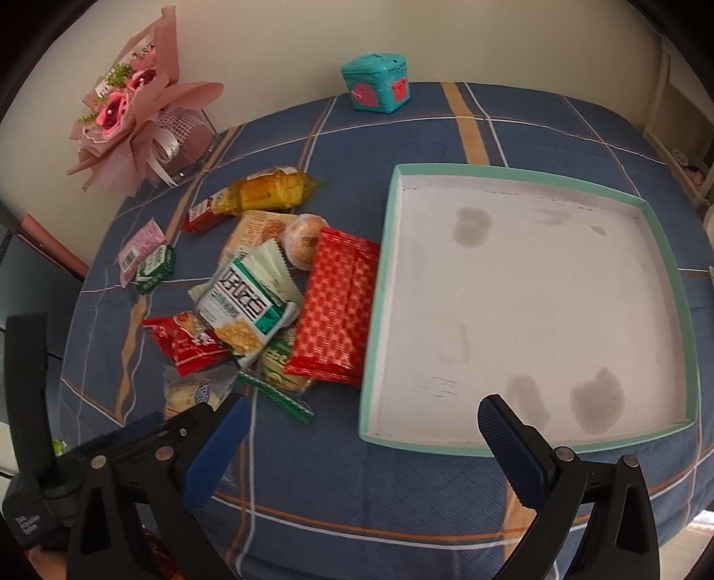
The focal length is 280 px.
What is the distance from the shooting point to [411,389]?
0.180 metres

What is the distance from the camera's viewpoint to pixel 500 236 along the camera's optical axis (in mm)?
206

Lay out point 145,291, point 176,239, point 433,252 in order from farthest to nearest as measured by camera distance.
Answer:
1. point 176,239
2. point 145,291
3. point 433,252

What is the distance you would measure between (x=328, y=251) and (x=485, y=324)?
13.1 centimetres

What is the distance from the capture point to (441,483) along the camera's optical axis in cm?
15.0

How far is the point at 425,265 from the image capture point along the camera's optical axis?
0.695ft

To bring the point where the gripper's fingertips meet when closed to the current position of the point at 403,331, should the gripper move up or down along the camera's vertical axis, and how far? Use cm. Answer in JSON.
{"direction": "up", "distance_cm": 2.3}

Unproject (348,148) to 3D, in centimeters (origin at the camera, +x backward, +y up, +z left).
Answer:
(-29.8, 20.5, 1.6)

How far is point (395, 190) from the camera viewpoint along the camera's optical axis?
0.726 feet

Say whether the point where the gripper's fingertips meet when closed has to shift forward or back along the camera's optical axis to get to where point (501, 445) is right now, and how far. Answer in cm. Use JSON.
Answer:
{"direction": "back", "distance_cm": 4.9}

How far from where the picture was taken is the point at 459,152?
0.843 feet

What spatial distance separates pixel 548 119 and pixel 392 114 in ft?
0.796

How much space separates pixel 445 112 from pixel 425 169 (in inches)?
6.90

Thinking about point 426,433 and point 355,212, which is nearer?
point 426,433

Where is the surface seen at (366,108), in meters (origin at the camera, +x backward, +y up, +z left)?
(-0.332, 0.310, -0.007)

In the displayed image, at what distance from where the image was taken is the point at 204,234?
1.000ft

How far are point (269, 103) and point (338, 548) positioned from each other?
66.0cm

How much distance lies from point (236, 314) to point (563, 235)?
0.934 feet

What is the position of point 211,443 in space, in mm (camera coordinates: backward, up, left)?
(-68, -40, 46)

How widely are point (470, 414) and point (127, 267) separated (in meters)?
0.478

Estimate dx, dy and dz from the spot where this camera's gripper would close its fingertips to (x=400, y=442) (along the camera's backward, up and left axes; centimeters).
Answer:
(-2.5, -4.3, -2.3)

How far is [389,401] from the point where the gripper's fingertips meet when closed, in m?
0.058

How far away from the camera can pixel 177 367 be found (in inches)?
7.45

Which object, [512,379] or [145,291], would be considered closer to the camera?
[512,379]

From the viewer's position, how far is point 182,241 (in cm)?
31.5

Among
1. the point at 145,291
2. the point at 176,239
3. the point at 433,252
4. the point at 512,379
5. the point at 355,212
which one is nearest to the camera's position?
the point at 512,379

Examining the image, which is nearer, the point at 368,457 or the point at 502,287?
the point at 368,457
